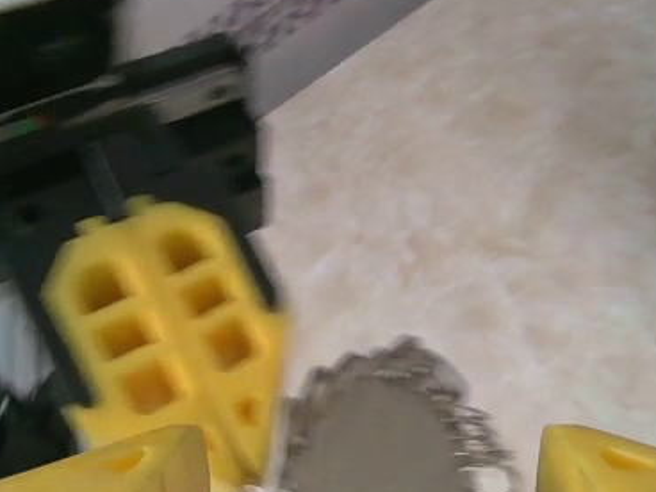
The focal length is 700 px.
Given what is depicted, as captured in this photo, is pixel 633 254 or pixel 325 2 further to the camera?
pixel 325 2

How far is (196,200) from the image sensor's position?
0.16 metres

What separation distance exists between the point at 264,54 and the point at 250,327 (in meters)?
0.66

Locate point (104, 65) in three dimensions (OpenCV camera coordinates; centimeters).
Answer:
(-4.7, -3.8, 14.8)

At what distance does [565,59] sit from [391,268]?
23.9 centimetres

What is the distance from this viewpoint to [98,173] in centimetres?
16.0

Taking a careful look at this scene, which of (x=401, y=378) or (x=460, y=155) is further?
(x=460, y=155)

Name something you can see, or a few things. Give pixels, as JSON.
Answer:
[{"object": "keyring", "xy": [405, 455]}]

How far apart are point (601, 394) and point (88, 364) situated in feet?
1.09

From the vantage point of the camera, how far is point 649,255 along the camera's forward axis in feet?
1.43

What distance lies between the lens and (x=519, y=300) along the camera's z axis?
46.5cm

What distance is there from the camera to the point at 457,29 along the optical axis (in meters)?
0.69

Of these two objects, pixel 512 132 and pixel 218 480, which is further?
pixel 512 132

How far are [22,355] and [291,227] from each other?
0.987 ft

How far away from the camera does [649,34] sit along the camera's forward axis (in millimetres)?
549

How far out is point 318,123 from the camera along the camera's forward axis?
70.1cm

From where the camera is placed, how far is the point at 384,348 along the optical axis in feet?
1.63

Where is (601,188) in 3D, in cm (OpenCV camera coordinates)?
(19.4, -4.1, 48.5)
